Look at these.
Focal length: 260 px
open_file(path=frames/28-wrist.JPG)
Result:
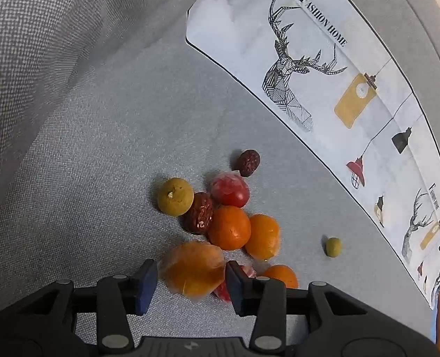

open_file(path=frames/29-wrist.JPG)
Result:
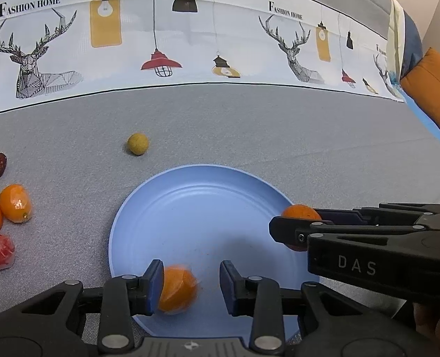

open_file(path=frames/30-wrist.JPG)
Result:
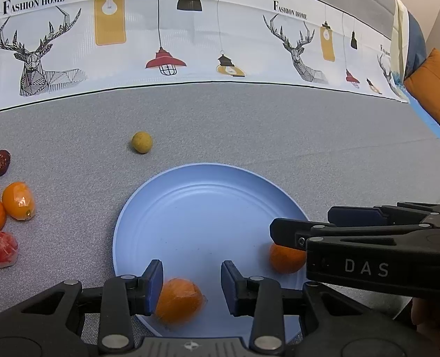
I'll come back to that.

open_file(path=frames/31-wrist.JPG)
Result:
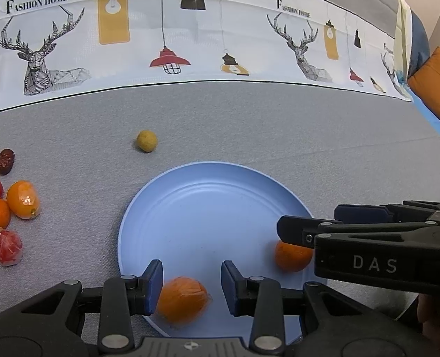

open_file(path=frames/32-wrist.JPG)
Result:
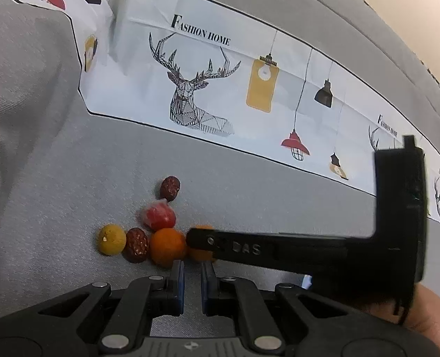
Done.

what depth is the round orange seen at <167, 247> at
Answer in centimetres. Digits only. 22.6
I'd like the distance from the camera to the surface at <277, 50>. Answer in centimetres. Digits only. 52.0
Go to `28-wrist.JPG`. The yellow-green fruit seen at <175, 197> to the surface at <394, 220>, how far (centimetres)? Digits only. 66.5
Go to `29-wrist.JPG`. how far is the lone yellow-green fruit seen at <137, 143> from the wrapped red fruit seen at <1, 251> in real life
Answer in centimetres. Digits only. 19.9
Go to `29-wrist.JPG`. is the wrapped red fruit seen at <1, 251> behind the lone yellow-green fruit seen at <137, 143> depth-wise Nope
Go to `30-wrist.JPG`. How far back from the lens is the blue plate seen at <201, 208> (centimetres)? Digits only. 26.9
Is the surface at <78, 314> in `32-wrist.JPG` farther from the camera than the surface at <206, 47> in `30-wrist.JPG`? Nope
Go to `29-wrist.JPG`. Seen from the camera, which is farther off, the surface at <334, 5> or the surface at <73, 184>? surface at <334, 5>
